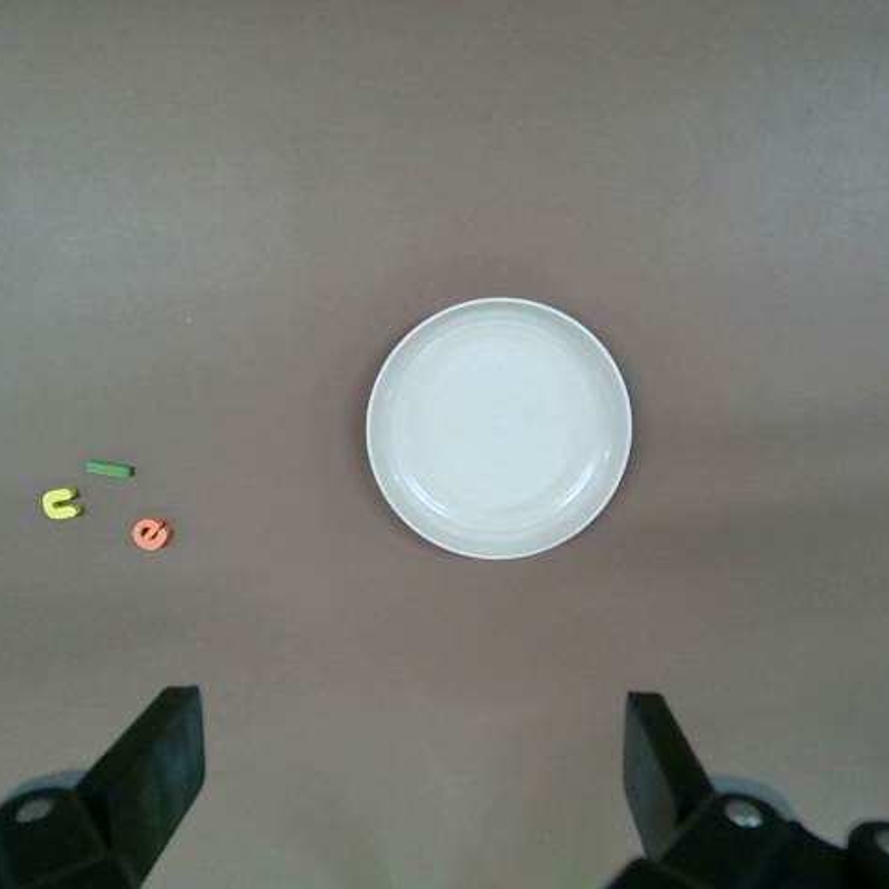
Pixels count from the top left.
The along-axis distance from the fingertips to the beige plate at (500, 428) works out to 0.396 m.
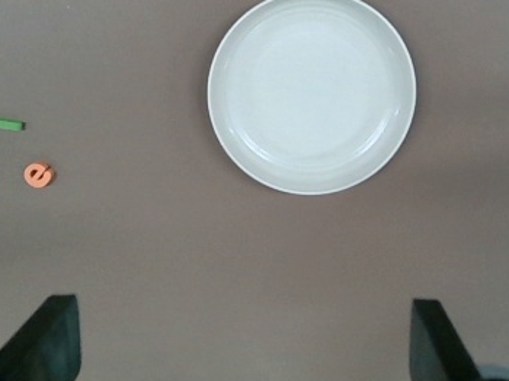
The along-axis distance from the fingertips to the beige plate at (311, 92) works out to 0.396 m.
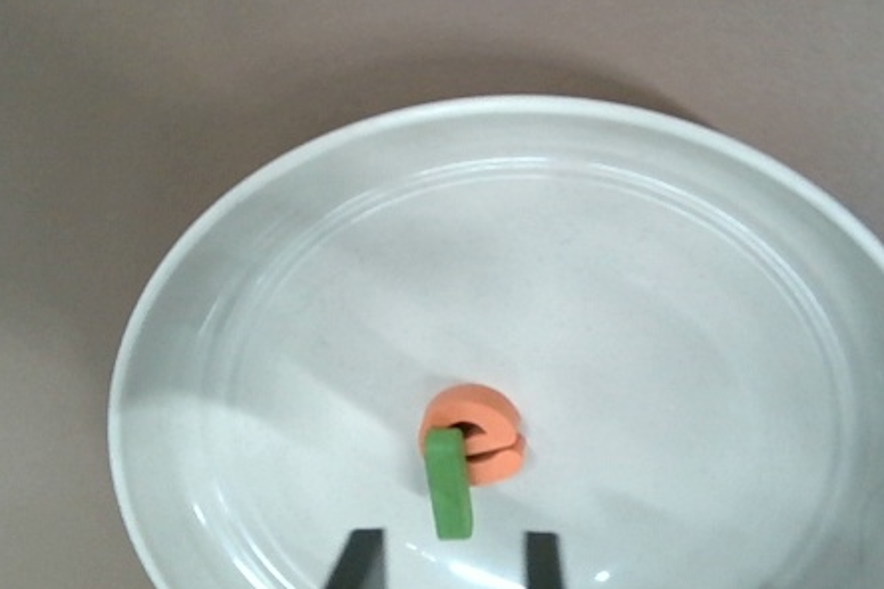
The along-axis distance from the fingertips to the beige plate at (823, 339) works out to 0.014 m.
